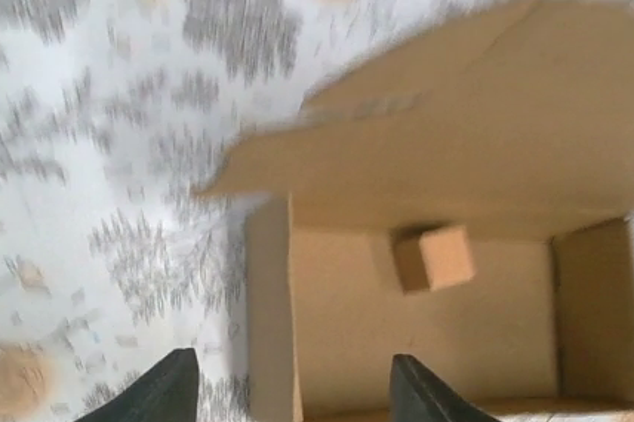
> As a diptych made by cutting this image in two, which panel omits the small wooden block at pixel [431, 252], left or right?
left
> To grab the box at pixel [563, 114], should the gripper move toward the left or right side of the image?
right
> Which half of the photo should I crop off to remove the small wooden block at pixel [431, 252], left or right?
right
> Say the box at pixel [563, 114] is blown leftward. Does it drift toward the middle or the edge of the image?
the middle
